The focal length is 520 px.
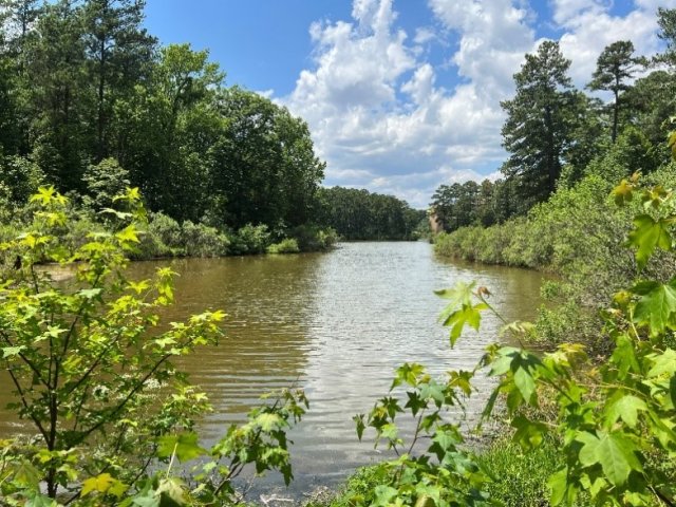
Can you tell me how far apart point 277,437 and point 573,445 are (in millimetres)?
1242

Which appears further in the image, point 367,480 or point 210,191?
point 210,191

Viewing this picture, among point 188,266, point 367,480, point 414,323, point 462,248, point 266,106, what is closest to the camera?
point 367,480

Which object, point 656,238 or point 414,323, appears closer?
point 656,238

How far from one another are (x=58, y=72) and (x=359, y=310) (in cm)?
3201

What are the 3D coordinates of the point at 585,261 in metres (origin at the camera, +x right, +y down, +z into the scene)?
(5.31, 0.17, 11.11)

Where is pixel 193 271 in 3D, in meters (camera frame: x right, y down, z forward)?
(-8.16, 1.05, 29.30)

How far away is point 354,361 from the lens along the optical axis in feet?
36.8

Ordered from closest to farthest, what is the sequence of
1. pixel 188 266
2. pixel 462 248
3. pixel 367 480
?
pixel 367 480, pixel 188 266, pixel 462 248

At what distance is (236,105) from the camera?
59344mm

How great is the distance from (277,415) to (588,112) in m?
53.5

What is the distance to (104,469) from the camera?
288 cm

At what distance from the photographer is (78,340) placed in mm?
3311

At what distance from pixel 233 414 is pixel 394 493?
6.08 metres

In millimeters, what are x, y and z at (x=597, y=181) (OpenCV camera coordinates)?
(14203, -3963, 28359)

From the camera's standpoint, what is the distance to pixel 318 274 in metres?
31.6

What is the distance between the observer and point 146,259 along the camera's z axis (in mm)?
34594

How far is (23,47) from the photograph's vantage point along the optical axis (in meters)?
41.4

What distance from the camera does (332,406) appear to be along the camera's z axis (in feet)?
27.2

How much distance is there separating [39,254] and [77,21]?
43.0m

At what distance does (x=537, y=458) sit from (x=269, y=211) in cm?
5556

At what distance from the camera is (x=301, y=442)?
6.75m
